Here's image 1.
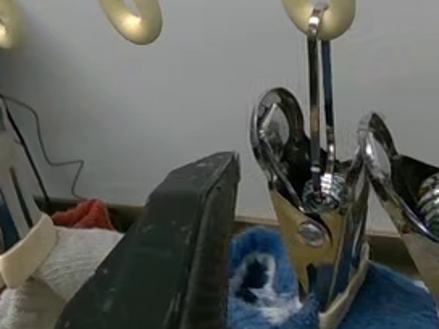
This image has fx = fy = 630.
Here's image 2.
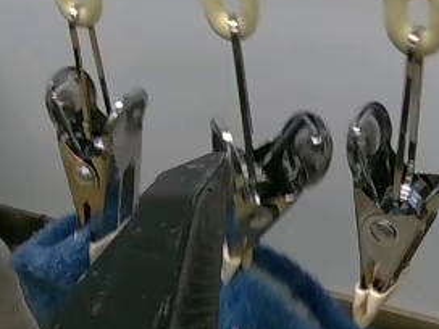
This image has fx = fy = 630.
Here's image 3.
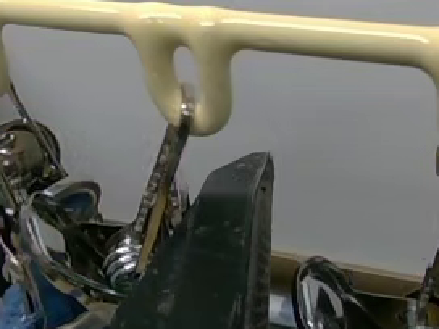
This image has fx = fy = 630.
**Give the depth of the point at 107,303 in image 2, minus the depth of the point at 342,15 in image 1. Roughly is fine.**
-3 cm.

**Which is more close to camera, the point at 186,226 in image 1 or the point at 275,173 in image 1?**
The point at 186,226 in image 1.

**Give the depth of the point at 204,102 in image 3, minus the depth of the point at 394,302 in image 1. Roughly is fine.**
-3 cm.

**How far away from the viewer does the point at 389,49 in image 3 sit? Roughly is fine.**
Approximately 7 cm.

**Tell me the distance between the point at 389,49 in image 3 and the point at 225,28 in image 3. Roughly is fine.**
Approximately 2 cm.

